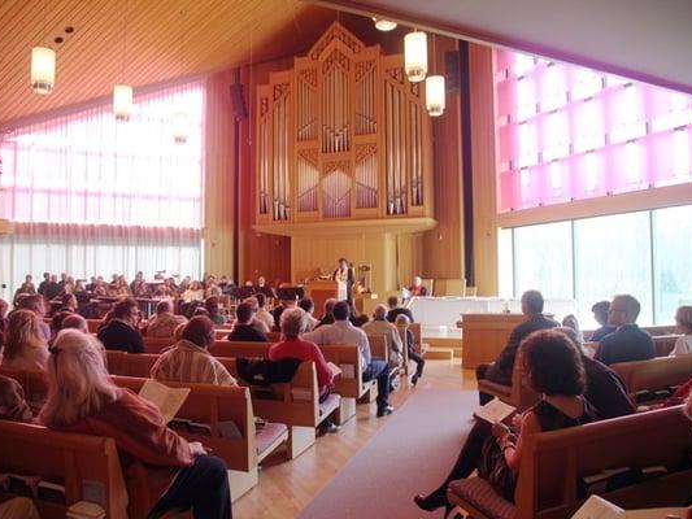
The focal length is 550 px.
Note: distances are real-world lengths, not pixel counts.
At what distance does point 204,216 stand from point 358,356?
32.8ft

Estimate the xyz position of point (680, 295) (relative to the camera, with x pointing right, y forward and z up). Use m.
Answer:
(5.05, 8.44, -0.54)

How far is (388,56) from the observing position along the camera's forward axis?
11.9 m

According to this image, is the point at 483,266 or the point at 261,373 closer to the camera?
the point at 261,373

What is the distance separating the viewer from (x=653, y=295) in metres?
8.79

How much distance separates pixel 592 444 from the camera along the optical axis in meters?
2.01

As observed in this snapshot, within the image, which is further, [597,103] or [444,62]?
[444,62]

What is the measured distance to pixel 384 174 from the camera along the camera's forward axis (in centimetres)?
1169

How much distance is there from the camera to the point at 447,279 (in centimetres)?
1211

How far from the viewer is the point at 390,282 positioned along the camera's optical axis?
1217cm

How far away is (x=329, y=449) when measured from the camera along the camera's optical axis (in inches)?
159

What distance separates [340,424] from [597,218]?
23.3ft

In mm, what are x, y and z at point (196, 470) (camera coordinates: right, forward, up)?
(-614, 2237, -866)

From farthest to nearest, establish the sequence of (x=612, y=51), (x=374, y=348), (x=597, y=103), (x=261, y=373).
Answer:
(x=597, y=103) → (x=374, y=348) → (x=261, y=373) → (x=612, y=51)

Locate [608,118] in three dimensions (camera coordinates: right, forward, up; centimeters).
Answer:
(435, 924, 234)

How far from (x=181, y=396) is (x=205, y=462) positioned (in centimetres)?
32

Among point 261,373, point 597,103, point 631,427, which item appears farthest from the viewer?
point 597,103

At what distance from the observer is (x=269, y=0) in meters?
11.1

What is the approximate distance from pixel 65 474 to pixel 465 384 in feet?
16.6

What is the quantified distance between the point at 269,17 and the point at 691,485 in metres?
11.9

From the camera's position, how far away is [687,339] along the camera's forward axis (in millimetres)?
3774

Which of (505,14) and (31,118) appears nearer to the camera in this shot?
(505,14)

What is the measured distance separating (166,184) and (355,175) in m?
4.96
